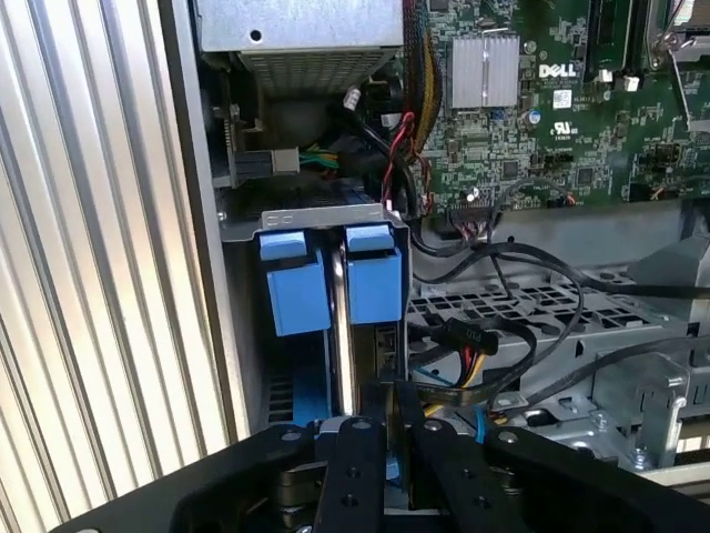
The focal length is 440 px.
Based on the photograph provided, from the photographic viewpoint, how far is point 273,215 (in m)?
0.158

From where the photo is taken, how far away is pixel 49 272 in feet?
1.015

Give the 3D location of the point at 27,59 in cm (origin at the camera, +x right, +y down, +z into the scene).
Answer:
(-20.4, -13.2, 26.9)

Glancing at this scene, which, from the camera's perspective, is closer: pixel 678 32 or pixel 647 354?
pixel 647 354

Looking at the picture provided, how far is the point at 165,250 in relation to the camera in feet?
1.042

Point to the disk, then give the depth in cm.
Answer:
(345, 332), 18.0 cm

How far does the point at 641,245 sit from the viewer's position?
35.3 centimetres

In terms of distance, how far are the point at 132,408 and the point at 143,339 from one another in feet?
0.204

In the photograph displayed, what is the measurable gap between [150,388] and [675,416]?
0.345 metres

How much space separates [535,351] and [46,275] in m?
0.333

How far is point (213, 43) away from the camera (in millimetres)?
131

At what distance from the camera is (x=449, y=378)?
251mm

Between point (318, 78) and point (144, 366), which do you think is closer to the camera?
point (318, 78)

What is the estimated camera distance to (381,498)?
7.9 cm

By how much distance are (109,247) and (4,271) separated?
0.073 metres

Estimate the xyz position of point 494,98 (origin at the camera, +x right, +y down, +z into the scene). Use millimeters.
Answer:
(90, -113, 285)

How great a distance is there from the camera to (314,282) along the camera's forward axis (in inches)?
6.58
